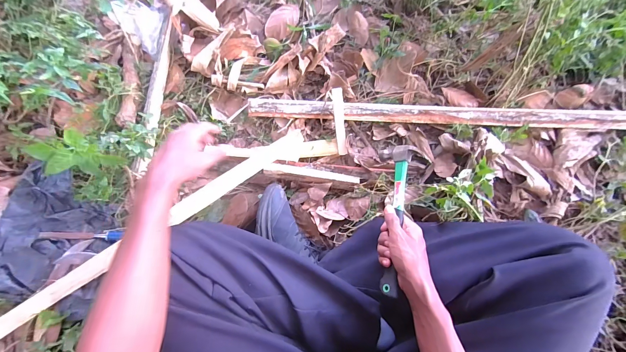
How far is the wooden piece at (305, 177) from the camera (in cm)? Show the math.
Endpoints: (264, 168), (359, 183)
True span ≈ 21.2 cm
Apparent span = √((359 - 264)² + (183 - 168)²) = 96 px
Focal length ≈ 280 px
Distance from the camera = focal length · true span / apparent span = 280 · 21.2 / 96 = 61.8 cm
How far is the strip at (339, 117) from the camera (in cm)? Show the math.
Endpoints: (335, 87), (344, 155)
True span ≈ 15.9 cm
Apparent span = √((344 - 335)² + (155 - 87)²) = 69 px
Distance from the camera = focal length · true span / apparent span = 280 · 15.9 / 69 = 64.5 cm
